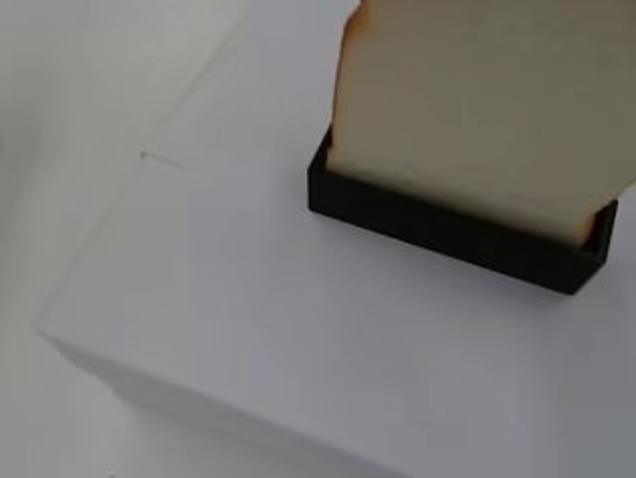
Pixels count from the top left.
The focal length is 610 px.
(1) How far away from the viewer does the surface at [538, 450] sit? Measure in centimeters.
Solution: 21.5 centimeters.
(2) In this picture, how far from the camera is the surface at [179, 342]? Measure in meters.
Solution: 0.235 meters.
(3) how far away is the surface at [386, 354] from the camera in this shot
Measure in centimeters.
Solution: 23.1 centimeters.
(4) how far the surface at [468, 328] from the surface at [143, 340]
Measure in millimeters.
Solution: 125 millimeters.
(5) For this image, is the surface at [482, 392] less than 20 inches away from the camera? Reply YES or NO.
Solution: YES.
